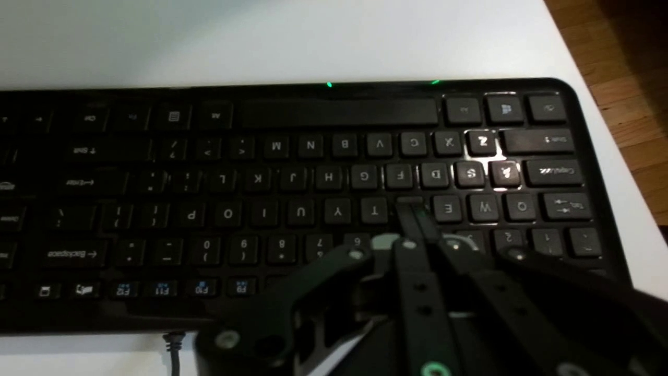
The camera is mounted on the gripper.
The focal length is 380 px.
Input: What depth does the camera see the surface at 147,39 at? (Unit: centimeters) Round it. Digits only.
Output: 25
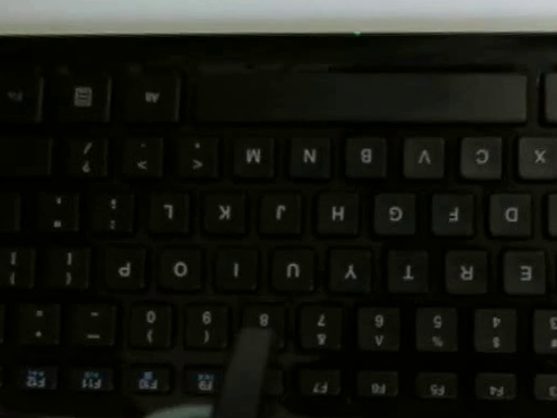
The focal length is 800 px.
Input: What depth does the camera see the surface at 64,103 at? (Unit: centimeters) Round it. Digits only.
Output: 28
